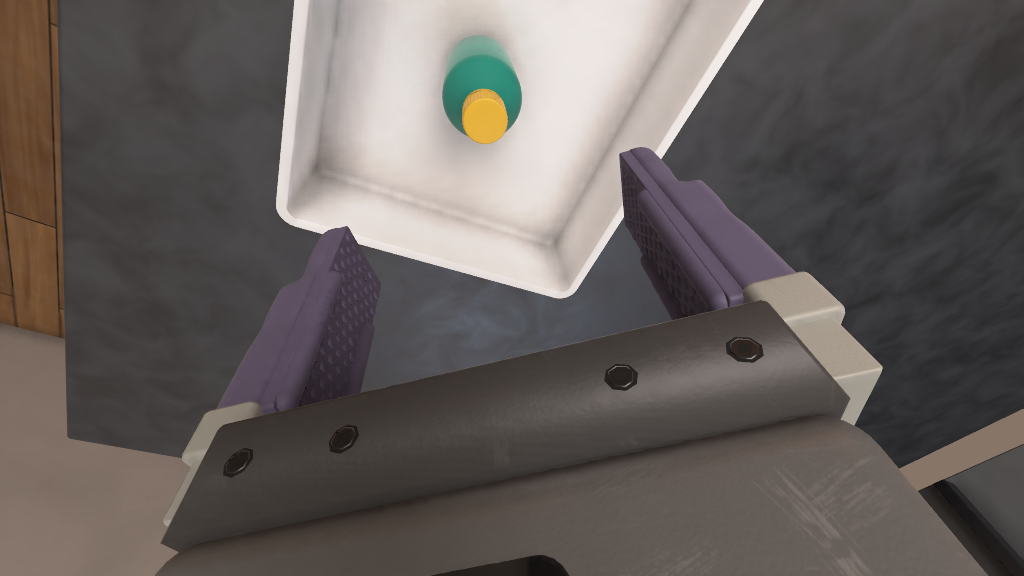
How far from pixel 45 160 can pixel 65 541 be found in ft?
3.22

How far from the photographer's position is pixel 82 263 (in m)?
0.45

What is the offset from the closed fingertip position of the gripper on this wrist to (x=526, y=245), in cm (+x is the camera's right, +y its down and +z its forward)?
(2.3, -2.3, 30.2)

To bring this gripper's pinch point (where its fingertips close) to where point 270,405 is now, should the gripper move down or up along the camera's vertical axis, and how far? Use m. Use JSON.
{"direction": "down", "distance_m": 0.048}

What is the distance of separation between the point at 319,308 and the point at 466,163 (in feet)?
1.05

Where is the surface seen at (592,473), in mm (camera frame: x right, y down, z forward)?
(10, 23, 52)

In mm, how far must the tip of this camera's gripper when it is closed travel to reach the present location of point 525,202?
298

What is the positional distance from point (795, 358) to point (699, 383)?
0.043ft

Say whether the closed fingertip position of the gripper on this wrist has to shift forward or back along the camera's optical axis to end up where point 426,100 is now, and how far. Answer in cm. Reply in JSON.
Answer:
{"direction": "forward", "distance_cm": 21.8}

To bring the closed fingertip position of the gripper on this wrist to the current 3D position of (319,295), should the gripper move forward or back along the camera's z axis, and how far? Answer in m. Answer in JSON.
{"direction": "back", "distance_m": 0.035}

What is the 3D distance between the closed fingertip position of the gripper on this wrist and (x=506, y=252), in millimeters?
275

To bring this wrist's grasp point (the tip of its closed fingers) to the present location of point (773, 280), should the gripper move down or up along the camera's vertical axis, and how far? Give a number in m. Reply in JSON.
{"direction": "down", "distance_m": 0.022}

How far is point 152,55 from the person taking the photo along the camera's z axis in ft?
1.10

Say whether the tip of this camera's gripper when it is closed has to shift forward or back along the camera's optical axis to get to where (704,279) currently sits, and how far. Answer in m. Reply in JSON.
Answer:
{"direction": "back", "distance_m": 0.064}

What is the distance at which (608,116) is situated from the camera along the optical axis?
0.39 m

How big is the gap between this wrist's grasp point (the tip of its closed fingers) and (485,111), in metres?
0.13

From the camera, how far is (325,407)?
2.79 inches

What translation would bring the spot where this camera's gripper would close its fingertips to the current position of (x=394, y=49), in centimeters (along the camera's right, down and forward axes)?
(-8.8, -17.1, 19.1)

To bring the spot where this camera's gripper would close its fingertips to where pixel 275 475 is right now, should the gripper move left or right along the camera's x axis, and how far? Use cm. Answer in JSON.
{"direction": "left", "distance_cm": 2.8}

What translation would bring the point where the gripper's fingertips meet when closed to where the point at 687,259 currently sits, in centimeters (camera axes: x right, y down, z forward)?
(4.7, 1.7, -5.8)
